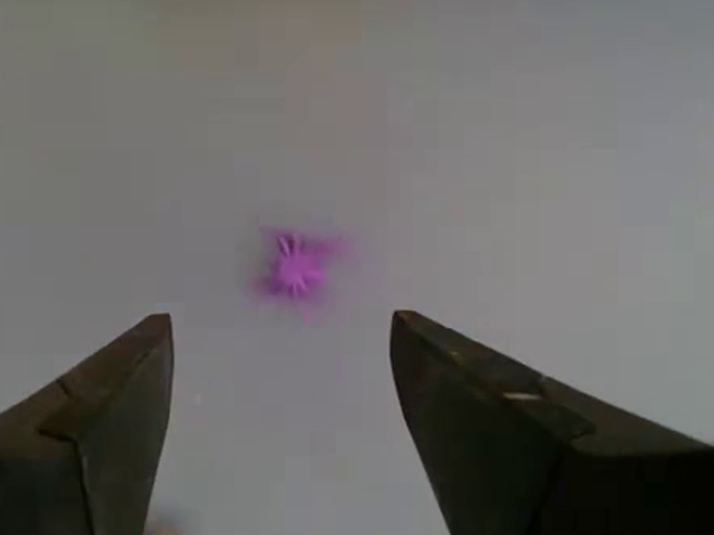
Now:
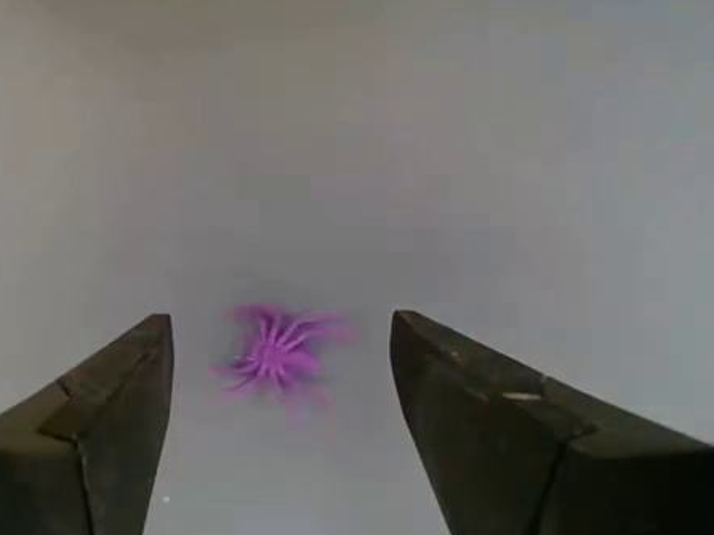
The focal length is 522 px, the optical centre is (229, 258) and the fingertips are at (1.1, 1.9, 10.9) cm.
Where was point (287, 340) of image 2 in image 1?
[307, 257]
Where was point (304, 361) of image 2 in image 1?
[323, 277]
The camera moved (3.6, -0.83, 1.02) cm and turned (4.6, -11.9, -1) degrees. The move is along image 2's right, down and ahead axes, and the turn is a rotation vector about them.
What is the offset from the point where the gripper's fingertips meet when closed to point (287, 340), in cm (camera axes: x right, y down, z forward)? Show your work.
Match in image 1: (307, 257)
Lens distortion: small
Without the rotation = (307, 257) rotated by (-4.6, 11.9, 1) degrees = (423, 303)
Parallax in x = 423 - 287 = 136 px
Pixels from centre = 423 - 229 = 194 px
Depth = (focal length × move right - pixels from centre × move ahead) / parallax = (522 × 3.6 - 194 × 1.02) / 136 = (1879.2 - 197.88) / 136 = 1681.32 / 136 = 12.4 cm
Right of the camera = (x - centre x) × depth / focal length = (287 - 229) × 12.4 / 522 = 1.4 cm
Down from the camera = (y - centre y) × depth / focal length = (340 - 258) × 12.4 / 522 = 1.9 cm
Offset = (right, down, depth) - fingertips = (1.4, 1.9, 12.4) - (1.1, 1.9, 10.9) = (0.3, 0.0, 1.5) cm
If I closed now, would that point be between the fingertips? maybe
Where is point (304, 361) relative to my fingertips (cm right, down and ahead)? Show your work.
Match in image 1: (323, 277)
Lens distortion: small
Without the rotation = (323, 277) rotated by (-4.6, 11.9, 1) degrees = (441, 325)
Parallax in x = 441 - 304 = 137 px
Pixels from centre = 441 - 229 = 212 px
Depth = (focal length × move right - pixels from centre × move ahead) / parallax = (522 × 3.6 - 212 × 1.02) / 137 = (1879.2 - 216.24) / 137 = 1662.96 / 137 = 12.1 cm
Right of the camera = (x - centre x) × depth / focal length = (304 - 229) × 12.1 / 522 = 1.7 cm
Down from the camera = (y - centre y) × depth / focal length = (361 - 258) × 12.1 / 522 = 2.4 cm
Offset = (right, down, depth) - fingertips = (1.7, 2.4, 12.1) - (1.1, 1.9, 10.9) = (0.6, 0.5, 1.2) cm
If I closed now, would that point be between the fingertips? maybe
